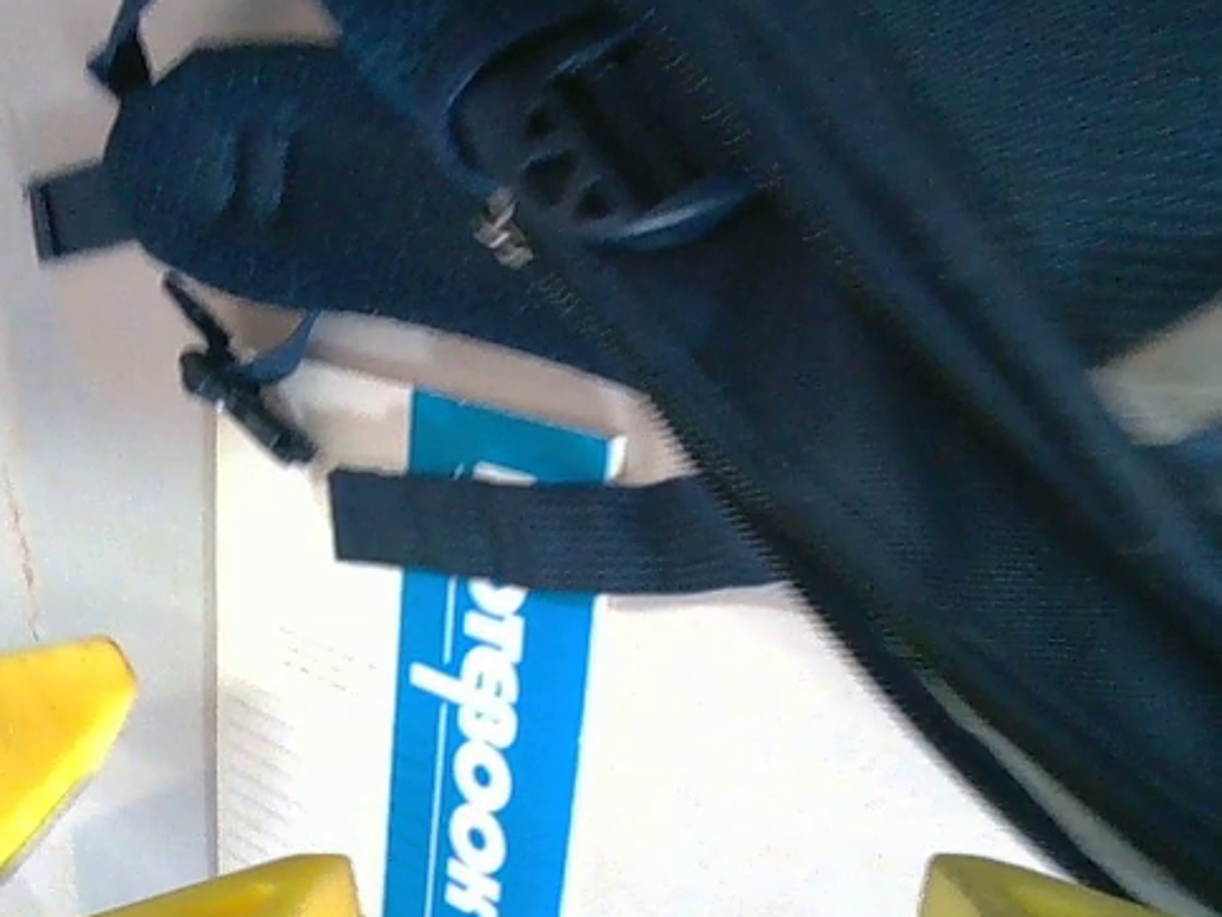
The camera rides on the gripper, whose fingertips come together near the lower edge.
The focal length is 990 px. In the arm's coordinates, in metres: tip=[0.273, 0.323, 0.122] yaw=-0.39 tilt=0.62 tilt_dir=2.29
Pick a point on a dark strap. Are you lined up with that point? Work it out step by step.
Dark strap: pixel (549, 536)
Spot straight below the gripper: (949, 639)
Offset right in the image ≈ -0.088 m
Offset up in the image ≈ 0.010 m
Image right, in the arm's axes = (cos(yaw), sin(yaw)) = (cos(-0.39), sin(-0.39)) = (0.925, -0.380)
Image up, in the arm's axes = (-sin(yaw), cos(yaw)) = (0.380, 0.925)
Move = offset right * image right + offset up * image up = -0.088 * (0.925, -0.380) + 0.010 * (0.380, 0.925) = (-0.078, 0.043) m
Goal = tip + move = (0.273, 0.323) + (-0.078, 0.043) = (0.195, 0.366) m
Distance to move = sqrt((-0.078)^2 + 0.043^2) = 0.089 m
Lined up (within 0.02 m)? 0.089 >= 0.02, so no
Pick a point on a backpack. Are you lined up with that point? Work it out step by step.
Backpack: pixel (1011, 266)
Spot straight below the gripper: (949, 639)
Offset right in the image ≈ 0.021 m
Offset up in the image ≈ 0.060 m
Image right, in the arm's axes = (cos(yaw), sin(yaw)) = (cos(-0.39), sin(-0.39)) = (0.925, -0.380)
Image up, in the arm's axes = (-sin(yaw), cos(yaw)) = (0.380, 0.925)
Move = offset right * image right + offset up * image up = 0.021 * (0.925, -0.380) + 0.060 * (0.380, 0.925) = (0.042, 0.048) m
Goal = tip + move = (0.273, 0.323) + (0.042, 0.048) = (0.315, 0.371) m
Distance to move = sqrt(0.042^2 + 0.048^2) = 0.064 m
Lined up (within 0.02 m)? 0.064 >= 0.02, so no
